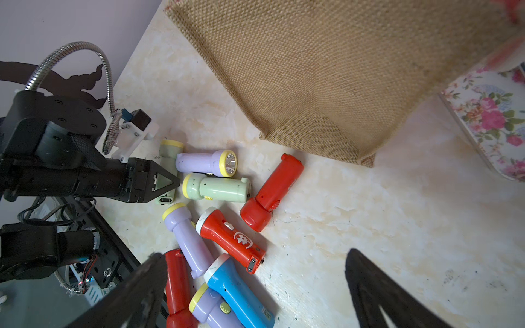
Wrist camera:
What's the lateral misalignment of the red flashlight at <214, 228> relative to the jaws? Answer in a sentence. Measured sideways from the fingers, the position of the red flashlight at <214, 228> is 6.9 cm left.
Are the gripper fingertips closer than 40 cm to the lilac flashlight at <217, 163>? (yes/no) yes
How far must you still advance to be level with the red flashlight at <214, 228>? Answer in a sentence. The gripper's remaining advance to be level with the red flashlight at <214, 228> is 15.5 cm.
